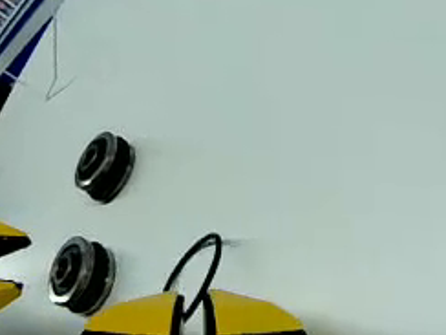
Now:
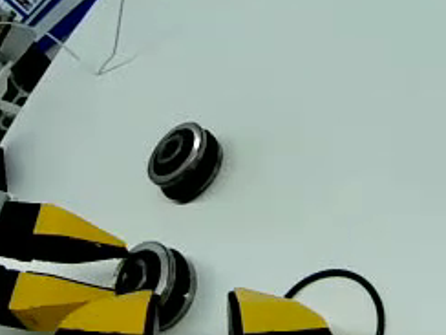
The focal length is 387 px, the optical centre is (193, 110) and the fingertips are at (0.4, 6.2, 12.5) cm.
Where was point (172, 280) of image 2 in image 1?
[91, 267]
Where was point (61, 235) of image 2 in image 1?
out of view
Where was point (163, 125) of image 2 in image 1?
[89, 137]
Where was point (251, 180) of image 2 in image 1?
[163, 177]
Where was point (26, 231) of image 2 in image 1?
out of view
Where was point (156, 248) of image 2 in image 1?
[79, 241]
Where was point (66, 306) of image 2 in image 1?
out of view
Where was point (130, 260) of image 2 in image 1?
[60, 254]
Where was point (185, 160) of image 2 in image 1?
[100, 164]
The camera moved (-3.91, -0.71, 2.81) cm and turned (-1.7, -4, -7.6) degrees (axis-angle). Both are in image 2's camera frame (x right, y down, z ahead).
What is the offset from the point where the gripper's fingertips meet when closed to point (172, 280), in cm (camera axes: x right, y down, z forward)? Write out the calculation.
Match in image 1: (91, 267)
Lens distortion: too large to triangulate
Depth by eye ≈ 15.6 cm
Right of the camera ≈ -0.9 cm
Down from the camera ≈ 7.4 cm
Offset = (right, down, depth) − fingertips = (-0.9, 7.4, 15.6) − (0.4, 6.2, 12.5) = (-1.3, 1.2, 3.1) cm
Between the fingers? no
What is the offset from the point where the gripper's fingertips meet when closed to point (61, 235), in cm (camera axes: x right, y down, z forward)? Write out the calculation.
Match in image 1: out of view, so can't triangulate
Depth by eye ≈ 17.1 cm
Right of the camera ≈ -6.3 cm
Down from the camera ≈ 6.0 cm
Offset = (right, down, depth) − fingertips = (-6.3, 6.0, 17.1) − (0.4, 6.2, 12.5) = (-6.7, -0.2, 4.6) cm
Between the fingers? no
